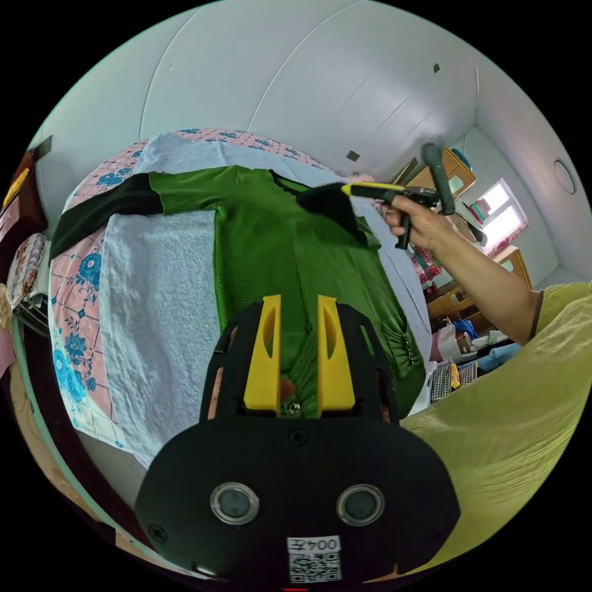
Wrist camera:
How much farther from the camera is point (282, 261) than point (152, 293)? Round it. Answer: 0.12 m
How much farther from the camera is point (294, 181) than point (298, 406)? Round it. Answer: 0.29 m
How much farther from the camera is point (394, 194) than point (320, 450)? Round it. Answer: 0.18 m
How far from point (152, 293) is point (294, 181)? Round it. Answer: 0.52 m
